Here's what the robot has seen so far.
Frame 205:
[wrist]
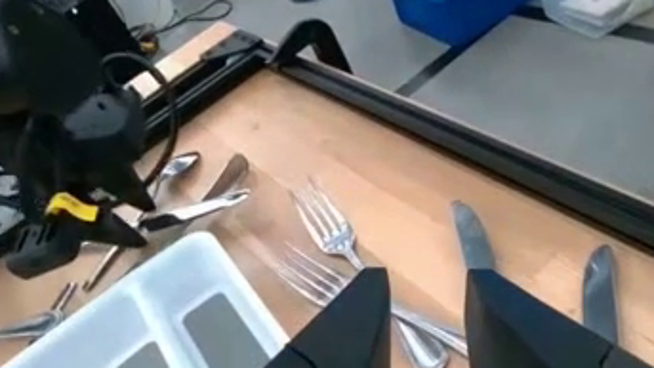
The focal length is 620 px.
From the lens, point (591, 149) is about 1.63 m away.
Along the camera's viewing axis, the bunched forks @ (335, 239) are 0.46 m out.
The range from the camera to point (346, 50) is 2.57 m.
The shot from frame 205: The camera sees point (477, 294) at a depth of 0.10 m.
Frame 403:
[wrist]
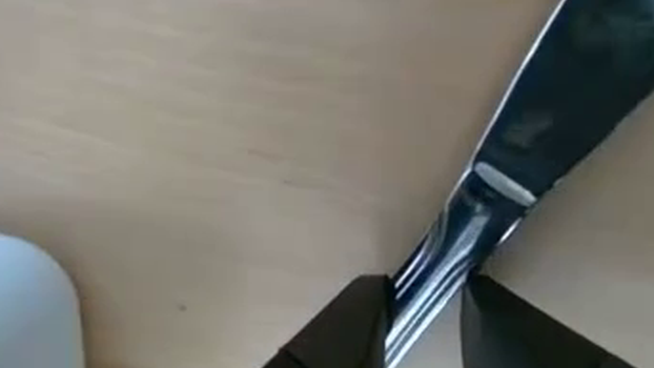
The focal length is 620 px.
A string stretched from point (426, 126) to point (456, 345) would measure 0.04 m.
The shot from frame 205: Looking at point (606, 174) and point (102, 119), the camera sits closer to point (102, 119).
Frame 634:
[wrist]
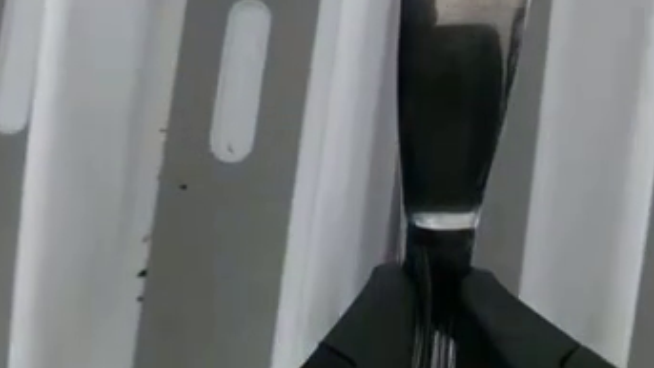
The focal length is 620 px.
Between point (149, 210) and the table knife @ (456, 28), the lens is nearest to the table knife @ (456, 28).
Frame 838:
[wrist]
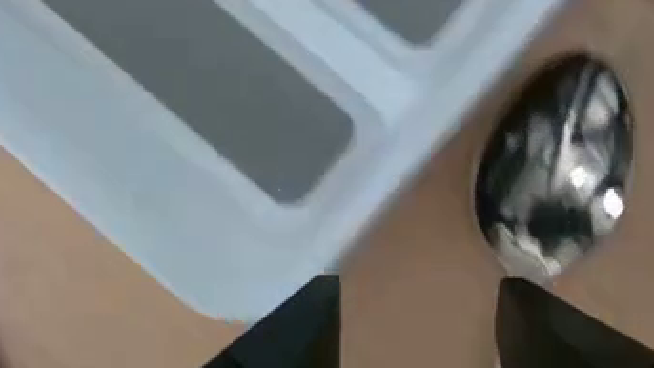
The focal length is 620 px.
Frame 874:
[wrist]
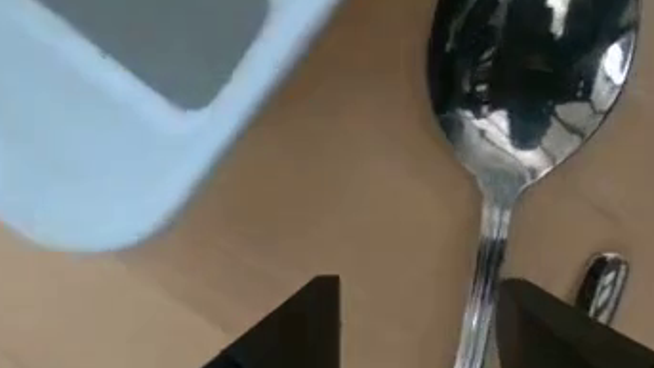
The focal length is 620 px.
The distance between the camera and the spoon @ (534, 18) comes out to 0.12 m.
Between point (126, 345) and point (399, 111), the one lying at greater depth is point (126, 345).
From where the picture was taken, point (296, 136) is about 0.14 m away.
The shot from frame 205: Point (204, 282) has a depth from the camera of 0.46 m.
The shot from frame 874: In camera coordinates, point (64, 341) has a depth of 0.16 m.
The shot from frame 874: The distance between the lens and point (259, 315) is 0.15 m.
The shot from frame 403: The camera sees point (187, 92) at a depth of 0.10 m.
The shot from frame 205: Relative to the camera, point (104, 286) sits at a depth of 0.54 m.
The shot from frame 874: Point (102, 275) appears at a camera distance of 0.15 m.
